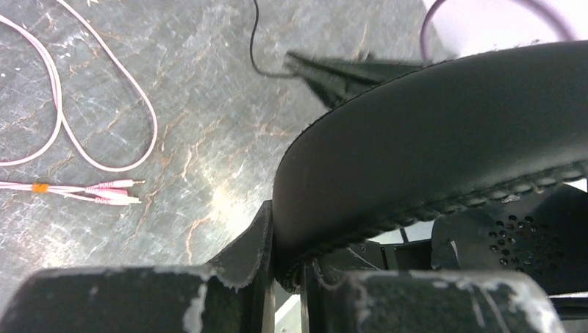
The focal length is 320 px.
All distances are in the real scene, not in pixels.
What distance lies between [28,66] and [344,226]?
0.398 m

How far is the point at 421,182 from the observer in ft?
0.205

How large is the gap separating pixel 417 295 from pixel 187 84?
0.419 meters

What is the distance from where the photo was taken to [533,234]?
0.160 m

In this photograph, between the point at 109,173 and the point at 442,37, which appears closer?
the point at 109,173

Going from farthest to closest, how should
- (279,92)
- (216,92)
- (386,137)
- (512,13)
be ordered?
(512,13), (279,92), (216,92), (386,137)

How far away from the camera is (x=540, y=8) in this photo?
572 mm

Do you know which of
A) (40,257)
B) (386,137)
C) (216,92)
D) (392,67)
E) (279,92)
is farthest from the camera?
(279,92)

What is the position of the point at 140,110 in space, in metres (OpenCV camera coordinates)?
(-0.183, -0.067, 0.375)

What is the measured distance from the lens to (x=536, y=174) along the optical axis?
0.182ft

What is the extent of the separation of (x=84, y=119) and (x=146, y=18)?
0.144m

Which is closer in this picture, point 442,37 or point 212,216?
point 212,216

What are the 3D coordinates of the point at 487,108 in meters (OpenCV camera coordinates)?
(0.038, -0.011, 0.062)

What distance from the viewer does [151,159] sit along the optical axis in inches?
14.88

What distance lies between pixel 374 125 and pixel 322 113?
1.476 ft

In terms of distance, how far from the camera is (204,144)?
413 mm

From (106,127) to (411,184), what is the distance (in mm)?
379

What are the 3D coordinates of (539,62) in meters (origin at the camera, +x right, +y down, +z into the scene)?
(0.048, -0.021, 0.062)

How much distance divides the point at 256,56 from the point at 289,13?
0.328 ft

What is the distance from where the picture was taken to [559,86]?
0.193 feet

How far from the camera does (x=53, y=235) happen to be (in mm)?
325

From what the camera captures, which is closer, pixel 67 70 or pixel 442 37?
pixel 67 70

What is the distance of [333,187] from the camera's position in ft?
0.244
